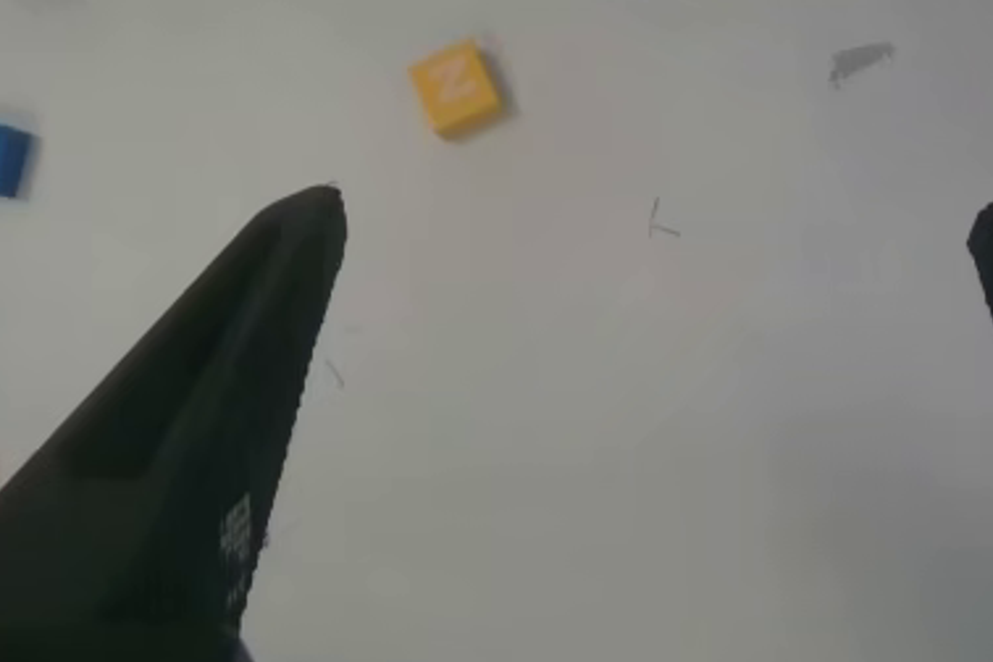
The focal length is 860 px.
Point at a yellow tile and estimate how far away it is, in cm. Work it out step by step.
Location: (453, 82)
Edges: (440, 54), (472, 126)
Apparent size = sqrt((472 - 440)^2 + (126 - 54)^2) = 79 px
Physical size ≈ 3.2 cm
Depth = focal length * physical size / apparent size = 860 * 3.2 / 79 = 34.8 cm
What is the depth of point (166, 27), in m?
0.368
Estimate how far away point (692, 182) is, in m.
0.351
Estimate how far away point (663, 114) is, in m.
0.355
